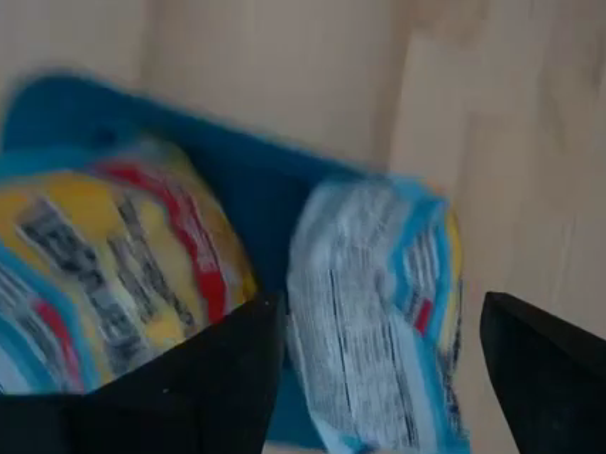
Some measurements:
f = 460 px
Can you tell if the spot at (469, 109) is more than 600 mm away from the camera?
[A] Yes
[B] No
B
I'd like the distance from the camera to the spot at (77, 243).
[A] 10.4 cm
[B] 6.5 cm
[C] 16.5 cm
C
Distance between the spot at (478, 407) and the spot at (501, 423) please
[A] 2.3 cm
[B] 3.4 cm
A
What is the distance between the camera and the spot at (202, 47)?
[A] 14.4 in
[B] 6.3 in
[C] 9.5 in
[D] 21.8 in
C
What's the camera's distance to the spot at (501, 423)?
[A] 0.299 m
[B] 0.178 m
A
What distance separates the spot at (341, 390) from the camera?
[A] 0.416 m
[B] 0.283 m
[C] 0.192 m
C
